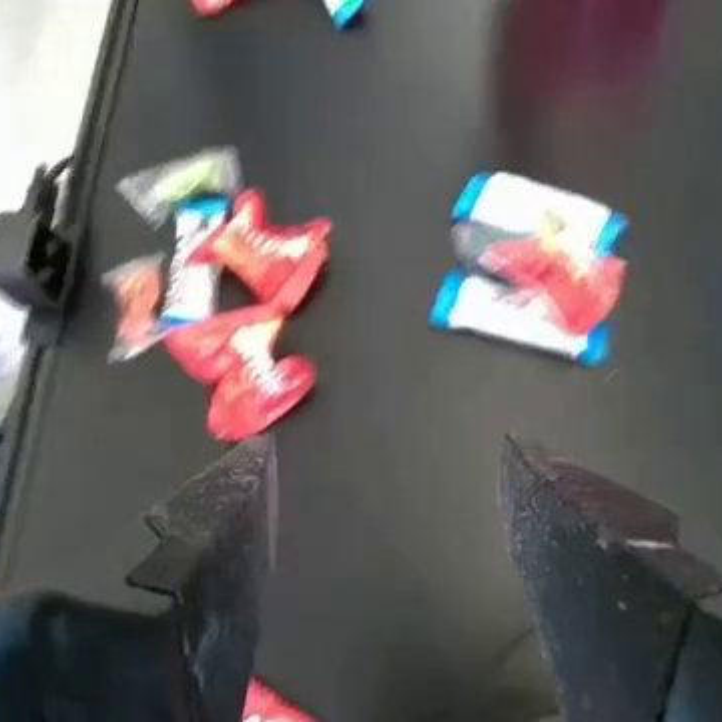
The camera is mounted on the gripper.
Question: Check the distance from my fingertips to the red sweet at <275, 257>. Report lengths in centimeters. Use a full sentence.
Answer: Measured at the fingertips, my distance to the red sweet at <275, 257> is 28.5 centimeters.

